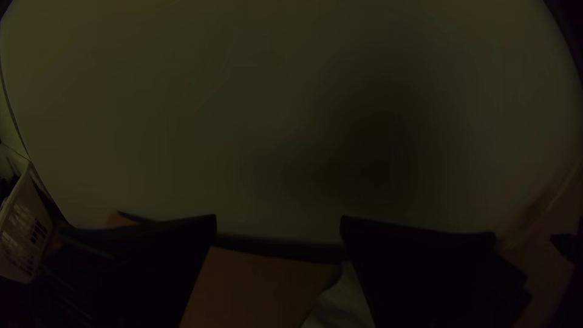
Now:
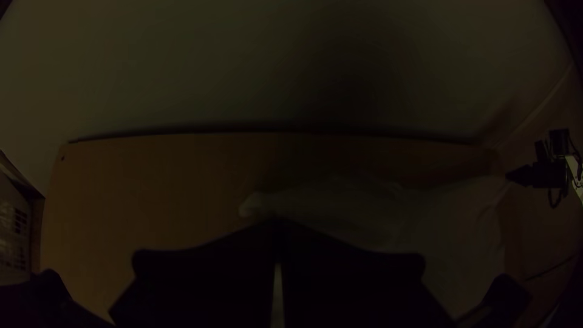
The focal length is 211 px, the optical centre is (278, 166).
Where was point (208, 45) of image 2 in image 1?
[293, 187]
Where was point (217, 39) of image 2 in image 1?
[303, 185]
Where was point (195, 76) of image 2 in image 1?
[272, 208]
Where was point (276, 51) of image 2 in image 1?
[350, 199]
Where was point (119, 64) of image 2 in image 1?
[196, 177]
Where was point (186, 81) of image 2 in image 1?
[261, 209]
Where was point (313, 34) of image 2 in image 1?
[385, 188]
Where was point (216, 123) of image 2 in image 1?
[277, 241]
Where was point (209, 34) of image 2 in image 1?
[297, 180]
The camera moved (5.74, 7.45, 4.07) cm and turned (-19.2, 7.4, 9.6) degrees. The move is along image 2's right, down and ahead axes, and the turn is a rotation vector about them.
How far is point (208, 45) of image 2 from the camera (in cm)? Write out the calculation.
Same point in image 1: (293, 187)
Lens distortion: too large to triangulate
Estimated depth ≈ 18.7 cm
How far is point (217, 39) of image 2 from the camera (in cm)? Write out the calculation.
Same point in image 1: (303, 185)
Lens distortion: too large to triangulate
Estimated depth ≈ 18.4 cm
